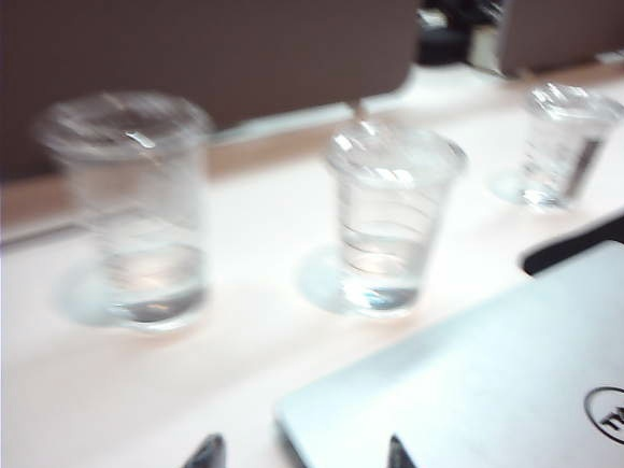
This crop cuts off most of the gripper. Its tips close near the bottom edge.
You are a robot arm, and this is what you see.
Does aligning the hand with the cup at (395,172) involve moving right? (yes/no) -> yes
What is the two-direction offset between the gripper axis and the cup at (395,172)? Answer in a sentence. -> In the gripper's own frame, pointing the fingers straight at the cup at (395,172) calls for a shift of 34 mm right and 25 mm down.
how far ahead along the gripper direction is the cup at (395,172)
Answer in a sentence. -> For the fingertips to be even with the cup at (395,172), the arm must advance 242 mm.
